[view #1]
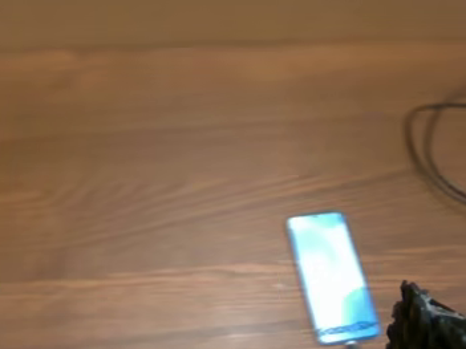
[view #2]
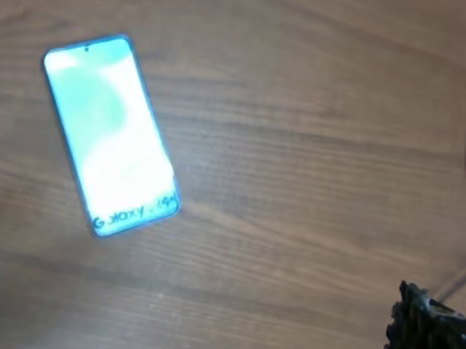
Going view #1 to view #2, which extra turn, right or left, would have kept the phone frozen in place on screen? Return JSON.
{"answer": "left"}

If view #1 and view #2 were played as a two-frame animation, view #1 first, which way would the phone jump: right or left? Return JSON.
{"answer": "left"}

